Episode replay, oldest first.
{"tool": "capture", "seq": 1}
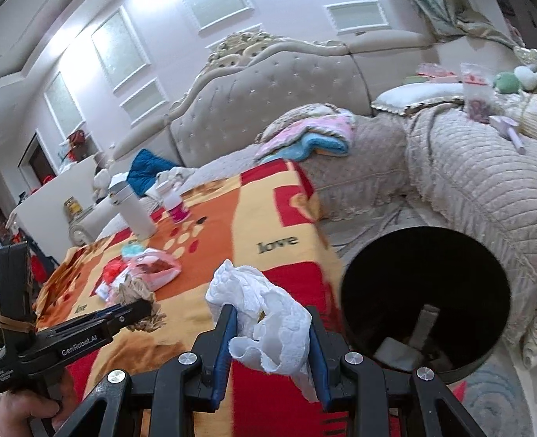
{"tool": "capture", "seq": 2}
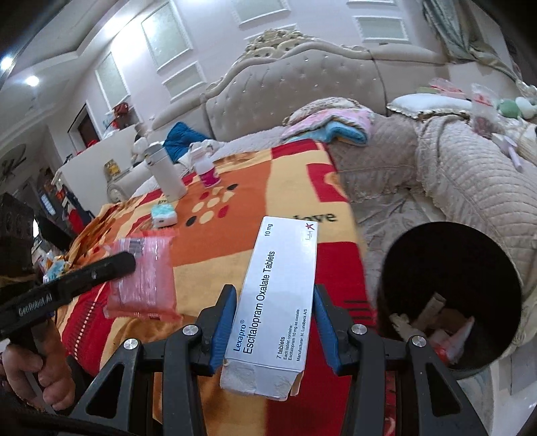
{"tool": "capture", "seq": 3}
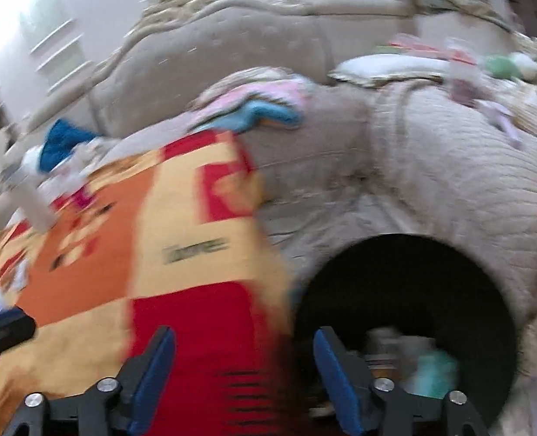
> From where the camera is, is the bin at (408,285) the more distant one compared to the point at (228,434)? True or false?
true
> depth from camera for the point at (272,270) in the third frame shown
265 mm
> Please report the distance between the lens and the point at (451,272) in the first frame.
260 mm
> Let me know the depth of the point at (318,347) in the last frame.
105 mm
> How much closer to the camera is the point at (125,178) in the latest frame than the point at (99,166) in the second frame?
921 mm
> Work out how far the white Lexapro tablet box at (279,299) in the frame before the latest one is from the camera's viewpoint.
112 mm
